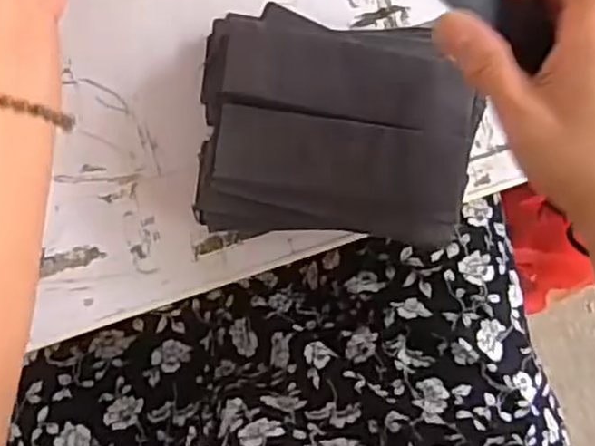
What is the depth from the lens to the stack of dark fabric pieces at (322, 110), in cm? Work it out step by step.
Edge pixels: (201, 100), (484, 100)
Physical size across the view ≈ 17.8 cm
Size in pixels = 484 − 201 = 283 px
Focal length ≈ 730 px
Distance = focal length × physical size / size in pixels = 730 × 17.8 / 283 = 45.9 cm
